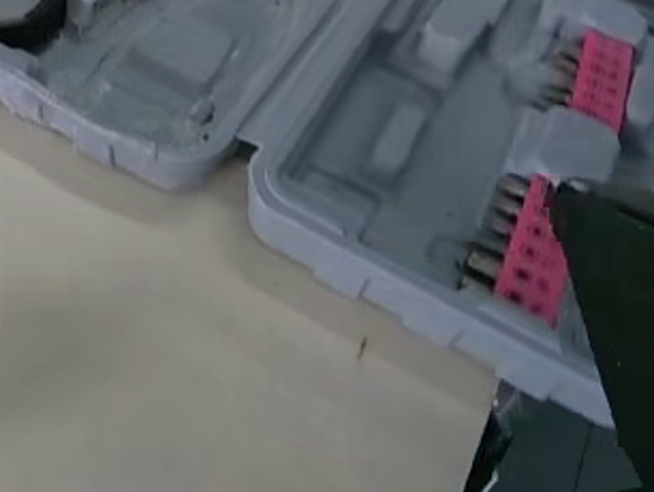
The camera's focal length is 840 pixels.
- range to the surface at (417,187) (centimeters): 24
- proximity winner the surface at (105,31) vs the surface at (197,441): surface at (197,441)
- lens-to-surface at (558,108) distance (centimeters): 26
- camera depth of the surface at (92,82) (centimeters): 24
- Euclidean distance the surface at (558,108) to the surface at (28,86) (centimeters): 16
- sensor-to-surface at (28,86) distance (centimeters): 22
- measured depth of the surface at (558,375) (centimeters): 21
